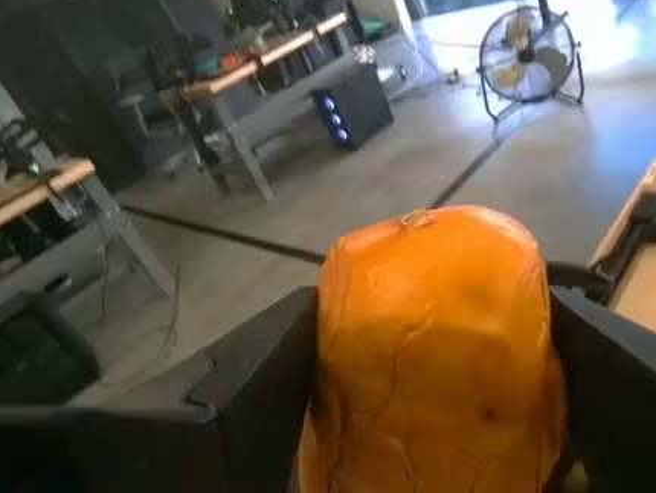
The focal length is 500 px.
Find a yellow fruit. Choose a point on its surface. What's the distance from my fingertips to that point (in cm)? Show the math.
Where the fingertips would meet: at (438, 309), depth ≈ 11.0 cm
Yellow fruit: at (435, 418), depth ≈ 8.5 cm
Forward = object depth - fingertip depth = 8.5 - 11.0 = -2.5 cm
Right of the fingertips ≈ -0.3 cm
Down from the fingertips ≈ 1.5 cm
Total distance = √(forward² + right² + down²) = √((-2.5)² + (-0.3)² + 1.5²) = 2.9 cm
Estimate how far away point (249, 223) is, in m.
3.153
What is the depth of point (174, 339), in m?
2.338
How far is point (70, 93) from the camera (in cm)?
400.3
